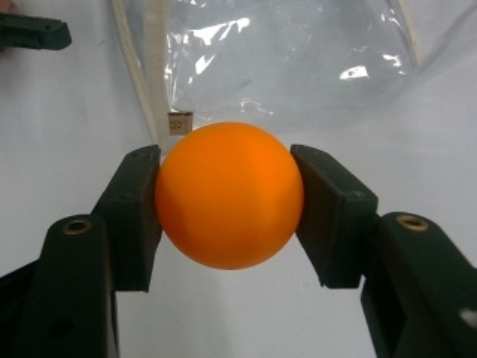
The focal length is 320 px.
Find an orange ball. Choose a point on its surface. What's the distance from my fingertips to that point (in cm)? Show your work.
Where the fingertips would meet: pixel (227, 203), depth ~ 11.2 cm
Orange ball: pixel (230, 188), depth ~ 8.6 cm
Forward = object depth - fingertip depth = 8.6 - 11.2 = -2.6 cm
Right of the fingertips ~ -0.1 cm
Down from the fingertips ~ -0.6 cm
Distance = sqrt(forward**2 + right**2 + down**2) = sqrt((-2.6)**2 + (-0.1)**2 + (-0.6)**2) = 2.7 cm
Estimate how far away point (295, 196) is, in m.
0.091
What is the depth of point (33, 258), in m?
0.265
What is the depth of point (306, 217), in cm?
9.5
